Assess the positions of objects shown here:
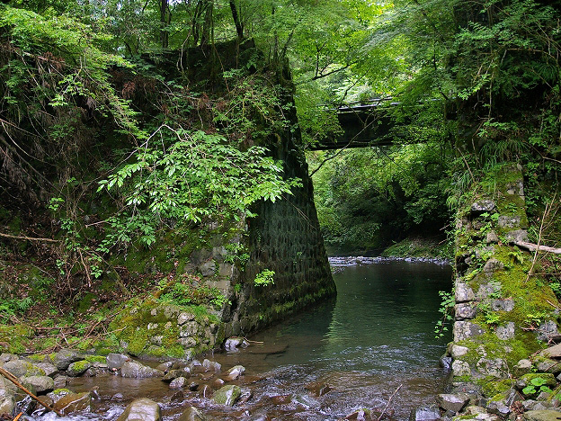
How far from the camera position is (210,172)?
6.30m

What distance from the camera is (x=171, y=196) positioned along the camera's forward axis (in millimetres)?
6359

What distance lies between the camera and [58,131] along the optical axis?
290 inches

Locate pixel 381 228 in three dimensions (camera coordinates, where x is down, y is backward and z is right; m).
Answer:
(1.07, -24.98, 5.88)

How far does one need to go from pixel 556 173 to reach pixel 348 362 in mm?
4069

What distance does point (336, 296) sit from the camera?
1223 cm

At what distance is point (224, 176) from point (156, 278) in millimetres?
2086

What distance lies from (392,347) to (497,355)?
2301mm

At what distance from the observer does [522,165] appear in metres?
6.50

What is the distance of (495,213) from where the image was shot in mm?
5906

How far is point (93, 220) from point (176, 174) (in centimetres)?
230

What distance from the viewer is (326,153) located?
17.7m

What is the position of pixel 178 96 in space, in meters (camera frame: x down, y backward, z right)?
(-2.22, -8.37, -1.99)

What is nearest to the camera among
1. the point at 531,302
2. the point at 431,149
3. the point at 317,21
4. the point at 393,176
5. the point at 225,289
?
the point at 531,302

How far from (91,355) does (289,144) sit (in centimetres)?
640

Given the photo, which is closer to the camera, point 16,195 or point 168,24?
point 16,195

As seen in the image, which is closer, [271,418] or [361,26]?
[271,418]

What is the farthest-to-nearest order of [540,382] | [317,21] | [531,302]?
[317,21], [531,302], [540,382]

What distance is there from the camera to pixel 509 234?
5649mm

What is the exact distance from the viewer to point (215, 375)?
5332mm

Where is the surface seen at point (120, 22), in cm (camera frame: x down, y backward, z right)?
(-367, -841, -314)

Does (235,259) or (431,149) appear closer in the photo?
(235,259)

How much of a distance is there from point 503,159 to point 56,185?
7597 mm
